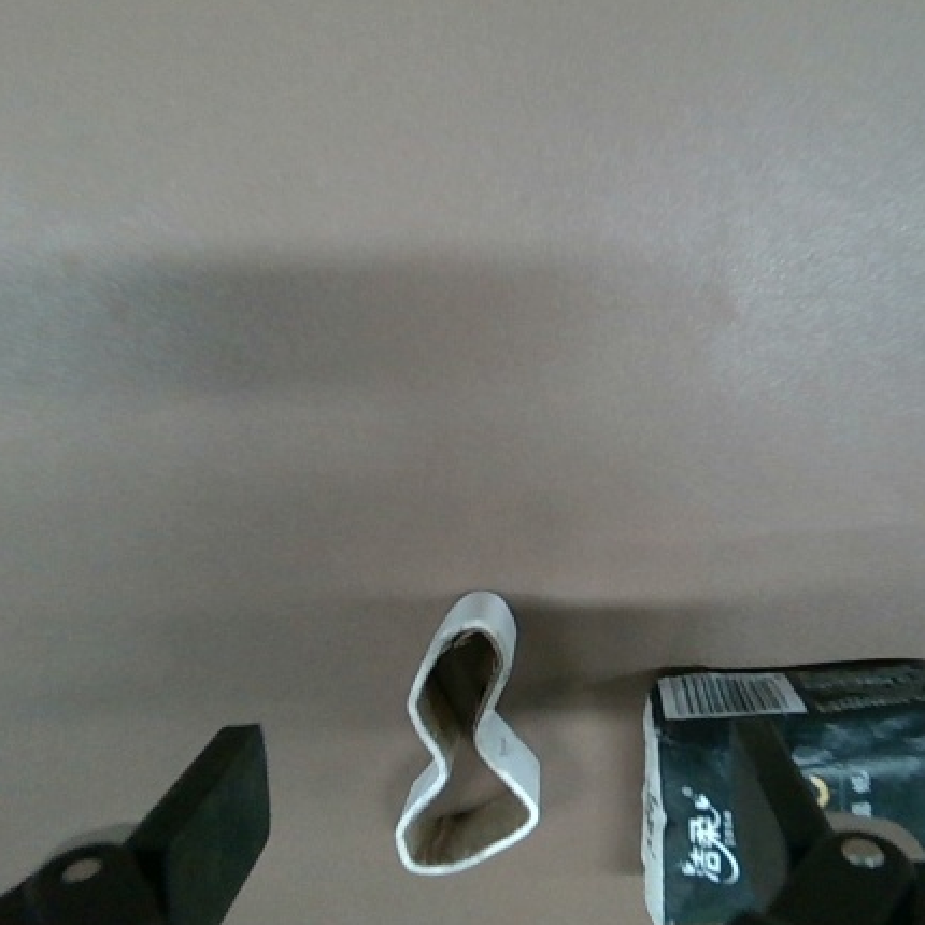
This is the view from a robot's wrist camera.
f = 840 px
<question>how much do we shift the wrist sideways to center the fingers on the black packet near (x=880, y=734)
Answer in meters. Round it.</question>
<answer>Right: 0.08 meters</answer>
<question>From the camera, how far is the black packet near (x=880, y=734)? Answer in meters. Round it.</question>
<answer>Around 0.18 meters</answer>
